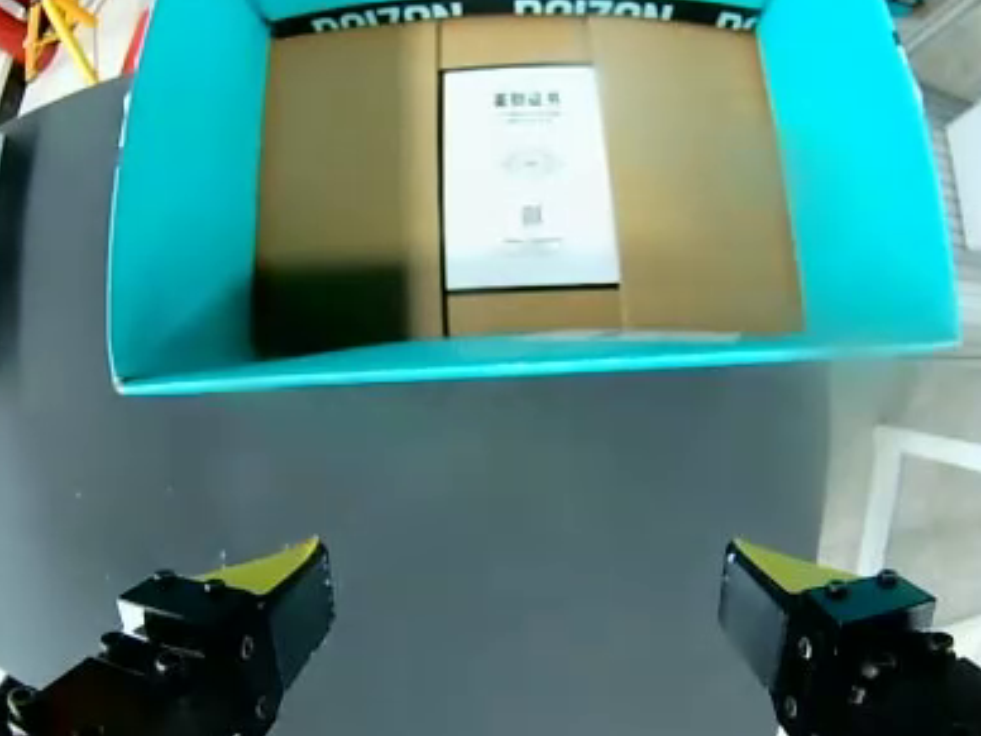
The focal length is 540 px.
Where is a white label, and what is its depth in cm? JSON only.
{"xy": [524, 183], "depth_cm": 34.6}
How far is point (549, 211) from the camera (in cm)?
34.7
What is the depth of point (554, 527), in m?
0.350
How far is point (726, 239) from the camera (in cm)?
34.6
